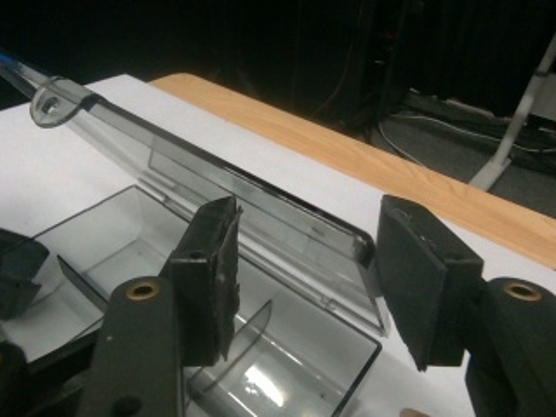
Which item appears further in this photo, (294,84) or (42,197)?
(294,84)

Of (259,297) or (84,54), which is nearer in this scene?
(259,297)

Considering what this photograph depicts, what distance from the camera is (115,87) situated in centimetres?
47.7

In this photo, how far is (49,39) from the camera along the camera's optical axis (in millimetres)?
669

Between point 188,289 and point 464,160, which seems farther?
point 464,160

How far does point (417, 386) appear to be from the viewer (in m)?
0.198

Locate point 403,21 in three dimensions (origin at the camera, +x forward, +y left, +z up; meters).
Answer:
(1.350, -0.449, 0.667)

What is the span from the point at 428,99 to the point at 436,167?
2.251ft

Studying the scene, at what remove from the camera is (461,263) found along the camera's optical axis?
6.7 centimetres

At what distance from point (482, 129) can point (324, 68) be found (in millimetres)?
872

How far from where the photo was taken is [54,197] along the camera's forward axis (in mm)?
303

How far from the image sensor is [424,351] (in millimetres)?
75

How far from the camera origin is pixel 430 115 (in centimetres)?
189.2

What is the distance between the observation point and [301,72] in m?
1.502

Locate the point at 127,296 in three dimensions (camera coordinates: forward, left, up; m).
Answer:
(0.062, 0.025, -0.015)

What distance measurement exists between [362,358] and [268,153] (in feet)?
0.778

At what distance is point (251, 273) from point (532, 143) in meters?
1.896

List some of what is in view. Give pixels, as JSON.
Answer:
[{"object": "tilted lid", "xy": [164, 164]}]
